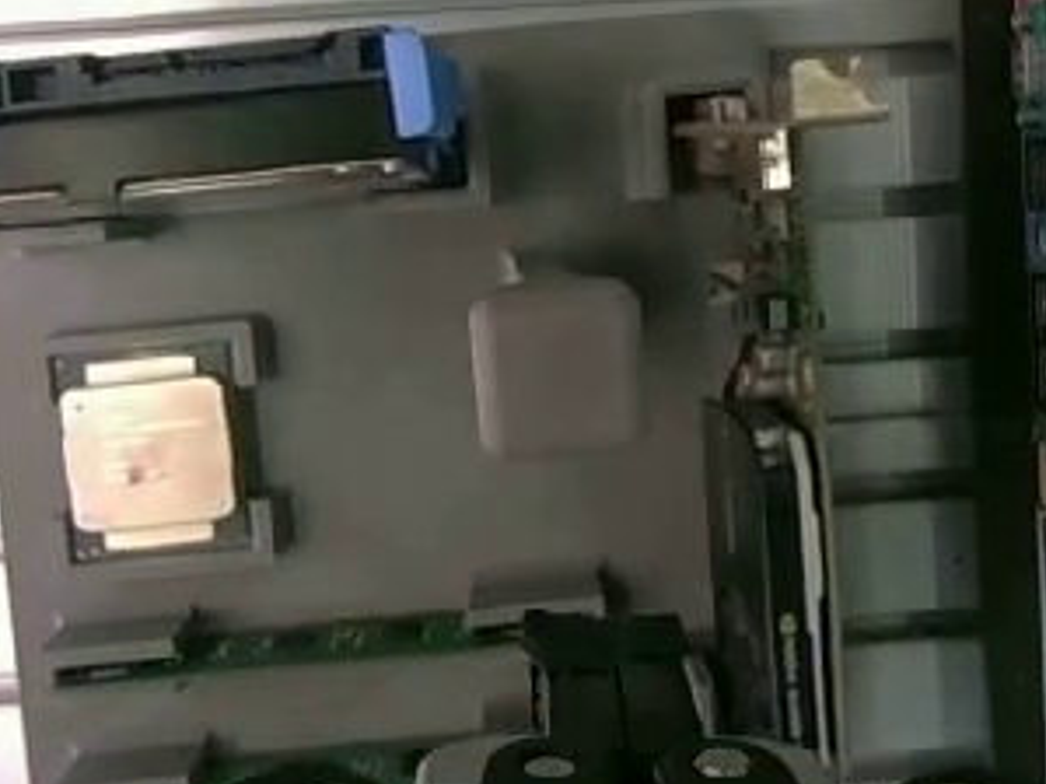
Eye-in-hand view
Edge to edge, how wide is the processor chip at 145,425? 4.3 cm
